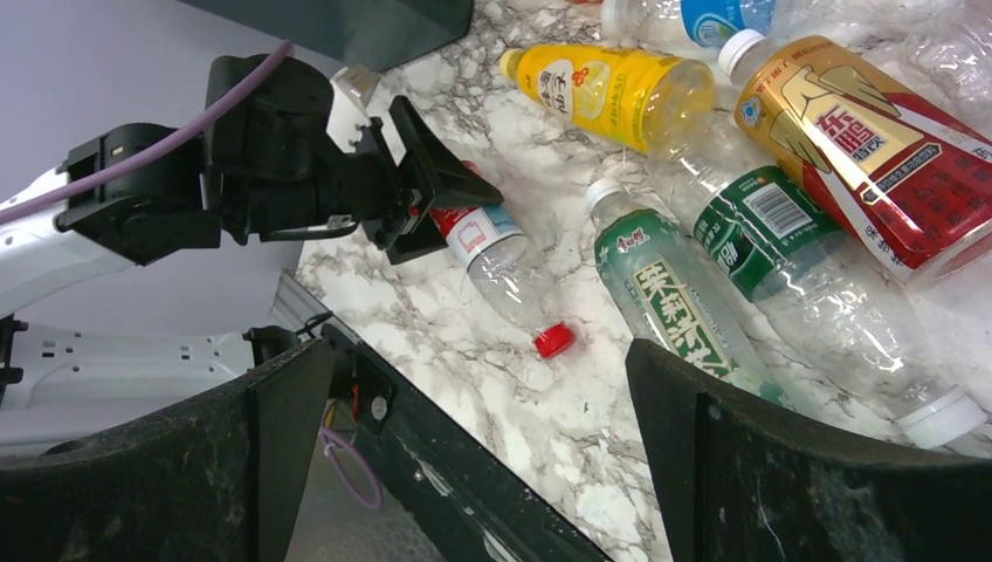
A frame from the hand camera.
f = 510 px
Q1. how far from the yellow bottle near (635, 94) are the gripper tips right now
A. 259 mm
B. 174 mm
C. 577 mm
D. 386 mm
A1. A. 259 mm

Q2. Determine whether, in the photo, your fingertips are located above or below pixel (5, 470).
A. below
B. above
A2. B. above

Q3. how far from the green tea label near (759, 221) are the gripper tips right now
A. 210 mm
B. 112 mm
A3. A. 210 mm

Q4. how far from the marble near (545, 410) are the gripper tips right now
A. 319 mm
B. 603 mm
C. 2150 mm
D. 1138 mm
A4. A. 319 mm

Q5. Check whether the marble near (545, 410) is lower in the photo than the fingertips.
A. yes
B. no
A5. A. yes

